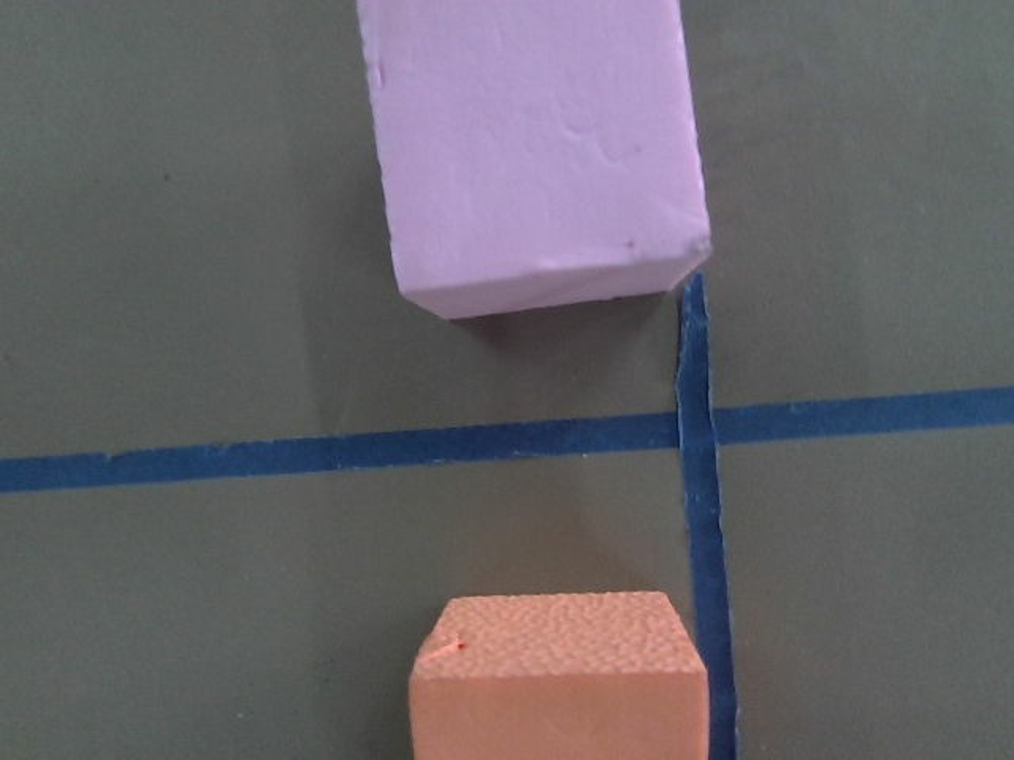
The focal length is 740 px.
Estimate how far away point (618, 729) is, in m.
0.137
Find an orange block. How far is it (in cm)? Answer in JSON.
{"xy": [555, 683], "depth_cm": 13.8}
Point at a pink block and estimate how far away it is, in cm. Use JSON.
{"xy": [531, 149], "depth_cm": 14.3}
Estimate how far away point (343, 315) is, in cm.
20.6
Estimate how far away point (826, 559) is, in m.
0.197
